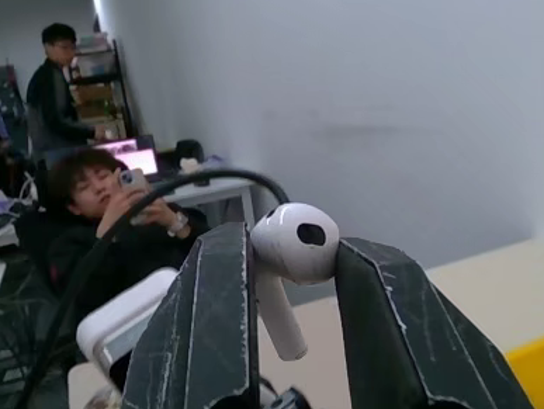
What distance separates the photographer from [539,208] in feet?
2.93

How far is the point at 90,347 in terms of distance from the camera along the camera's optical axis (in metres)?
0.23

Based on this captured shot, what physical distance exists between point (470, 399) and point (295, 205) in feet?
0.17

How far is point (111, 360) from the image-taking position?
0.23 meters

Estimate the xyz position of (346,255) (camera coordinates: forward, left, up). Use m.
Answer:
(0.092, -0.012, -0.008)

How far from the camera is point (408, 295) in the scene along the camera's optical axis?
73 millimetres

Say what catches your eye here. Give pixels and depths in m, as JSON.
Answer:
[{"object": "earbuds", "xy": [300, 236], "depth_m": 0.101}]

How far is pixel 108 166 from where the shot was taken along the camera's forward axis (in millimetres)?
1456

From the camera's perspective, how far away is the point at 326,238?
0.322ft

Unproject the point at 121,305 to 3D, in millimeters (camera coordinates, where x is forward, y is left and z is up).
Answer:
(243, 67, -45)

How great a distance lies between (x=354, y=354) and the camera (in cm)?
8.5

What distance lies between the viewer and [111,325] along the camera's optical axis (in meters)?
0.23
